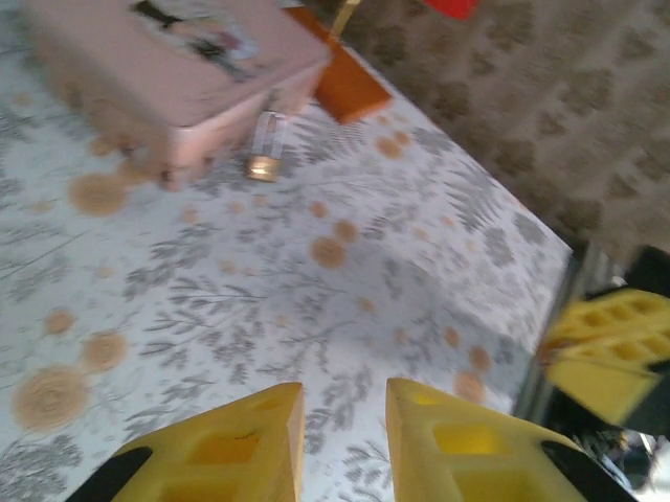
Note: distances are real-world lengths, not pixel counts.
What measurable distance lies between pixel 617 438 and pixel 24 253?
0.619 meters

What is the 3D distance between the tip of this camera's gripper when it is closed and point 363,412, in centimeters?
28.5

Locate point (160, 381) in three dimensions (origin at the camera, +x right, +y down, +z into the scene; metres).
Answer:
(-0.133, 0.097, 0.303)

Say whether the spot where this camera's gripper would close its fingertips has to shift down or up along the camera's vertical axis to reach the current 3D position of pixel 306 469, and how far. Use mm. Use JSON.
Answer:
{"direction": "down", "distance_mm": 134}

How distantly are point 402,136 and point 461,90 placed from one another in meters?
0.152

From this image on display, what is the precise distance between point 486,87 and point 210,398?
59.2 cm

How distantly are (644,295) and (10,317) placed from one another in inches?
15.40

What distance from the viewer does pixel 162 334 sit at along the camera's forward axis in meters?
0.321

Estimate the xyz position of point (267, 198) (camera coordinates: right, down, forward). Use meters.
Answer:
(-0.076, -0.057, 0.435)

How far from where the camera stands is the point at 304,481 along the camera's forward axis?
30.9cm

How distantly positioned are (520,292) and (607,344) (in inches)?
14.51

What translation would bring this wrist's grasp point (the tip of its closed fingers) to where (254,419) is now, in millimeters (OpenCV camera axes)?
(-17, -4, -21)

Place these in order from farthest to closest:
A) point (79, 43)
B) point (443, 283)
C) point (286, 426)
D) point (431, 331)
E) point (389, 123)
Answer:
1. point (389, 123)
2. point (443, 283)
3. point (431, 331)
4. point (79, 43)
5. point (286, 426)

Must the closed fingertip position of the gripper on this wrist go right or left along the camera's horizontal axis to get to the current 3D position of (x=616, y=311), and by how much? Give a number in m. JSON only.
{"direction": "right", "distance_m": 0.133}

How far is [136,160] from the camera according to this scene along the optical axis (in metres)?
0.380

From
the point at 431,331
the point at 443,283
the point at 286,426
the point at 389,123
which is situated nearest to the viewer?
the point at 286,426

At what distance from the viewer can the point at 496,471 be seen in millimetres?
58

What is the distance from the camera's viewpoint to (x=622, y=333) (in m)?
0.184

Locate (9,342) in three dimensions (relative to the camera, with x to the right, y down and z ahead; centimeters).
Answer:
(-22.5, 6.2, 27.6)

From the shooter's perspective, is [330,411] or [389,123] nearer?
[330,411]

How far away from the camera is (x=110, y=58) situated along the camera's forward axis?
1.084ft

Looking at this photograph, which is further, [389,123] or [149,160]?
[389,123]

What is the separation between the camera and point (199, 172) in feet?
1.315

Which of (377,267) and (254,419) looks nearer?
(254,419)

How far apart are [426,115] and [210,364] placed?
574 millimetres

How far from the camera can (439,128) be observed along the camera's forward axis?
65.4 centimetres

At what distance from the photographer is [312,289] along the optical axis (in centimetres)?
40.1
